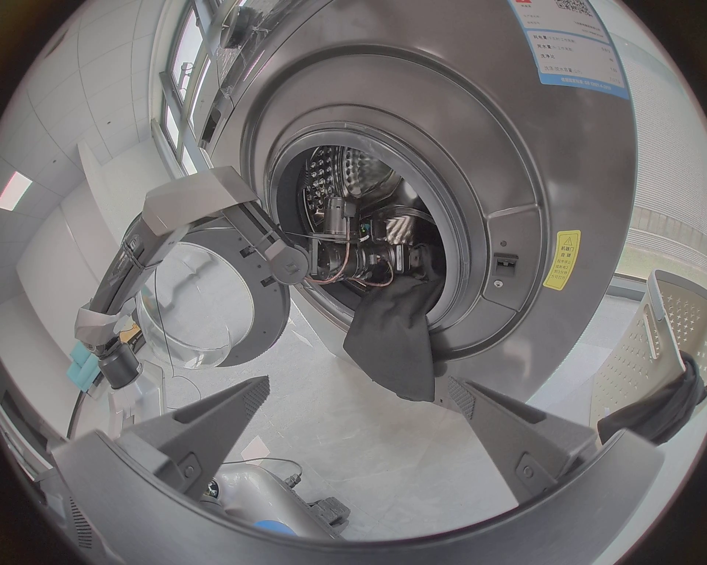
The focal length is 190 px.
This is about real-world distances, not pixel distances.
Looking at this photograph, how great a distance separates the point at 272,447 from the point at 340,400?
0.283 m

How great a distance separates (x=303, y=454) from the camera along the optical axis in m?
0.431

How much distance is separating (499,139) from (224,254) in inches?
17.03

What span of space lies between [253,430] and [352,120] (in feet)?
2.818

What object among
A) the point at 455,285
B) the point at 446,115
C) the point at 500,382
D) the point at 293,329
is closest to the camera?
the point at 446,115

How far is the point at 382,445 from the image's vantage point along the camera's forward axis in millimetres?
404

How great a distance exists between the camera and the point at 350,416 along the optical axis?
49.7 cm

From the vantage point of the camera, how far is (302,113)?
15.6 cm

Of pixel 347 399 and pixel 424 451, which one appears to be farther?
pixel 347 399

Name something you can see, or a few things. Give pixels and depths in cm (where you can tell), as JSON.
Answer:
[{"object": "hanging garment", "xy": [393, 337], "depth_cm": 28.7}, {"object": "basket", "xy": [663, 331]}]

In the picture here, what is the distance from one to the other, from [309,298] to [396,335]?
245 millimetres

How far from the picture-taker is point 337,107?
13.6 cm

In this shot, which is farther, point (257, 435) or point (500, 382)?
point (257, 435)

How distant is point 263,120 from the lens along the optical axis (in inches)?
7.19

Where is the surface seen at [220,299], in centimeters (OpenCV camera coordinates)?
(-29.2, 3.9, 36.5)

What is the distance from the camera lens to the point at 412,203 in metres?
0.448

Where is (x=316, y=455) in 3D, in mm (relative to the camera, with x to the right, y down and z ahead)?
(-107, 496, 422)

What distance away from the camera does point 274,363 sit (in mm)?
758
